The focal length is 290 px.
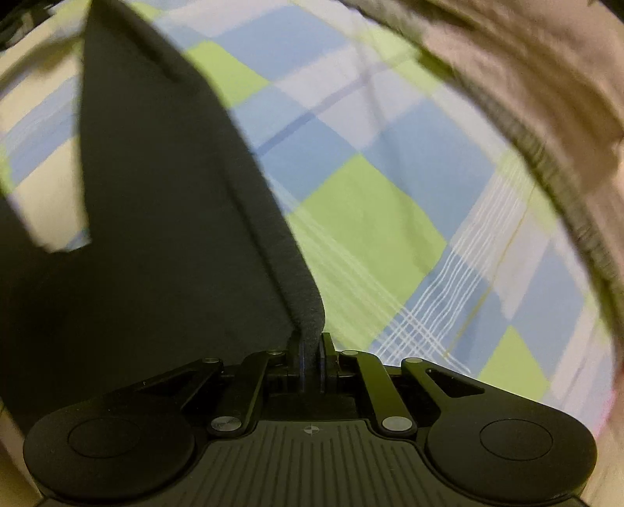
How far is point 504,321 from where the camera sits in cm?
28.8

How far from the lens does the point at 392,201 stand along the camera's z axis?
29.5 centimetres

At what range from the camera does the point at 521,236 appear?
12.35 inches

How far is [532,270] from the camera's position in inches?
12.16

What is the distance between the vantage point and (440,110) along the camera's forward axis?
0.334 m

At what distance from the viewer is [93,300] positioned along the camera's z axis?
0.674 feet

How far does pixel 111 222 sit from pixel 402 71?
428 mm

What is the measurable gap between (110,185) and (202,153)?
98 mm

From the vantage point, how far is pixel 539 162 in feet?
1.072

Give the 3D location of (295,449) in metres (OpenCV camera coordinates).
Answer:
(-0.002, 0.036, 0.050)

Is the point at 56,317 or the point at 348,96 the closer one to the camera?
the point at 56,317

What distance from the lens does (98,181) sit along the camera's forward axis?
0.225 metres

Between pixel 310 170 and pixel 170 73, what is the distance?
23.6 cm

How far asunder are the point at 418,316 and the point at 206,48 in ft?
1.448

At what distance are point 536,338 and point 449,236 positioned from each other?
0.203 metres

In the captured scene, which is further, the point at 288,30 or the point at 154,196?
the point at 288,30

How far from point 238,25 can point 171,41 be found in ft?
0.345

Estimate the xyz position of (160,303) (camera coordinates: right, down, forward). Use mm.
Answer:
(-117, 28, 217)

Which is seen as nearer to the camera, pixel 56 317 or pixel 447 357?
pixel 56 317

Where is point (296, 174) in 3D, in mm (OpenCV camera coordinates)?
(-7, -97, 287)

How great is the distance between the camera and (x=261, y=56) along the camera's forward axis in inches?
12.39
